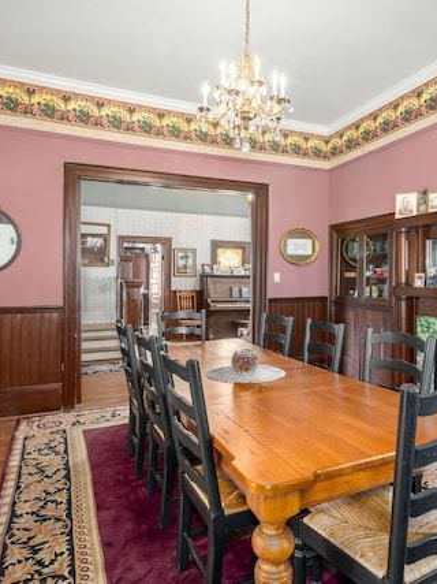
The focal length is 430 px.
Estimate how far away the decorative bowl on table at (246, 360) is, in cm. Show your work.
Edge pixels: (230, 360), (259, 359)
Physical size ≈ 15.7 cm
Apparent size = √((259 - 230)² + (360 - 359)²) = 29 px
Depth = focal length · physical size / apparent size = 430 · 15.7 / 29 = 232.8 cm
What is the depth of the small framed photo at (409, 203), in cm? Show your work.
Edge pixels: (394, 203), (427, 203)
Physical size ≈ 30.0 cm
Apparent size = 427 - 394 = 33 px
Depth = focal length · physical size / apparent size = 430 · 30.0 / 33 = 390.9 cm
